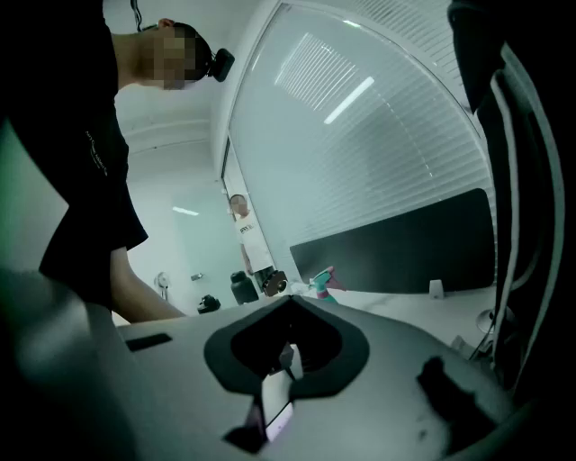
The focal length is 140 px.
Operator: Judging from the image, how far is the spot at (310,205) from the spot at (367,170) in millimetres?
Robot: 307
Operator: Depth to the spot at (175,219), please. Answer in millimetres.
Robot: 1619
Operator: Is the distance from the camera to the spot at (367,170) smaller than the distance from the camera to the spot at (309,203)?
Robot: yes
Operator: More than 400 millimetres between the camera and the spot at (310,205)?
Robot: yes
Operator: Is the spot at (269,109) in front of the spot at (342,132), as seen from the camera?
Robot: no
